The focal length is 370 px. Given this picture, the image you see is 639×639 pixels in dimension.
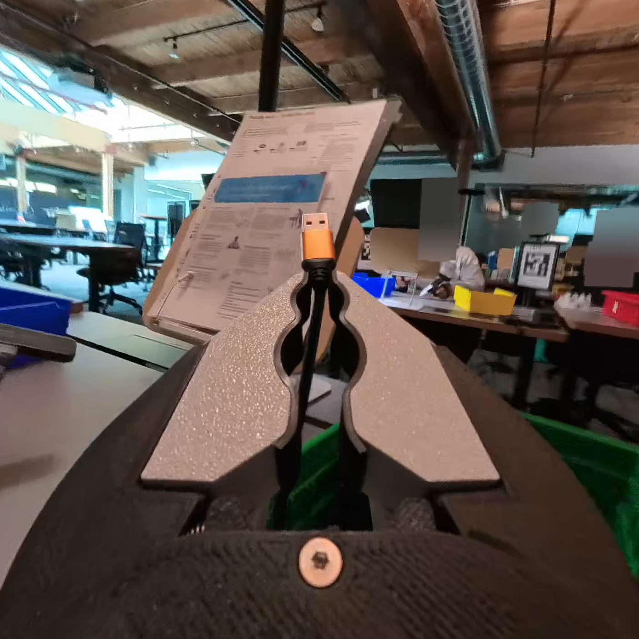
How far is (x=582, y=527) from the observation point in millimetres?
58

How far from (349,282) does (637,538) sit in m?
0.297

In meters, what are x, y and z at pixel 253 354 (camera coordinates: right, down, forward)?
(-0.016, 0.008, 0.091)

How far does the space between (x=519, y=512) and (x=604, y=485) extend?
348mm

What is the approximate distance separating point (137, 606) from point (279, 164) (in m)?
0.626

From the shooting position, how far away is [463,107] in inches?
188.29

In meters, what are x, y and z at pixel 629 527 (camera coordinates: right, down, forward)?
(0.229, 0.153, 0.276)

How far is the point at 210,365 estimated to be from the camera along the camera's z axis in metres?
0.088

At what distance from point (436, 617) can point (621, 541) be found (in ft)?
1.135

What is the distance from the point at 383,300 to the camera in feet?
6.138

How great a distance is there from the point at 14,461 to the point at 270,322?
16.74 inches

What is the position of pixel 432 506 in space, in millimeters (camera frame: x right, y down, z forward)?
(19, 31, 62)

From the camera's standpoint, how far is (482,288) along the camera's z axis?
2006 mm

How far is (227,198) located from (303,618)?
2.074 feet

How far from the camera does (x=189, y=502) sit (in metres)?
0.062

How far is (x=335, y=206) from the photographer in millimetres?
513

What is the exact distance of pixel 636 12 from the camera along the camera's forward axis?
10.052ft

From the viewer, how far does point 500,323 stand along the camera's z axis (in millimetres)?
1474
